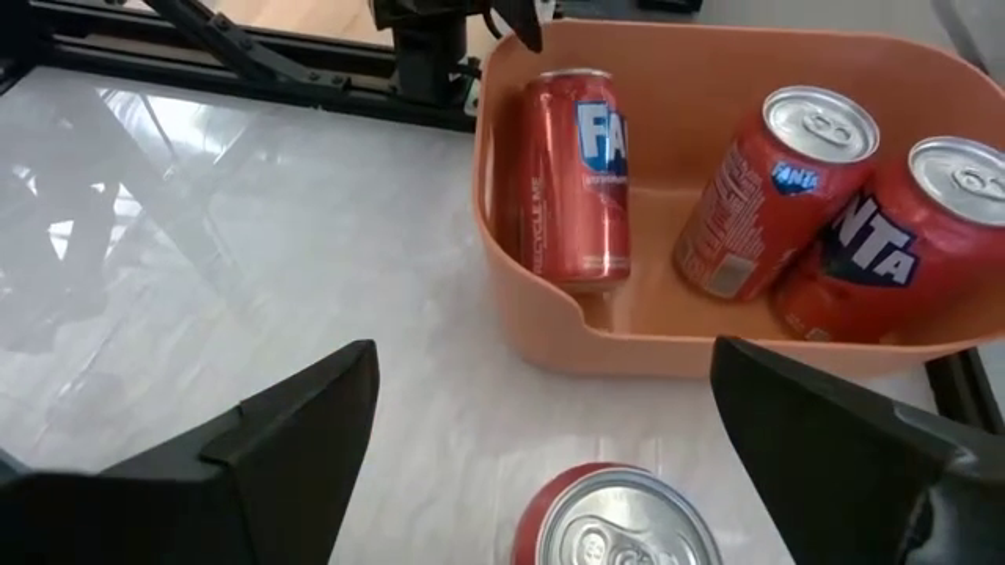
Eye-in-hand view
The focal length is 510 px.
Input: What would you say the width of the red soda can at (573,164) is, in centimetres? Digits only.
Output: 6.0
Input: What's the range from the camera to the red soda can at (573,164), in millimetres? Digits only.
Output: 276
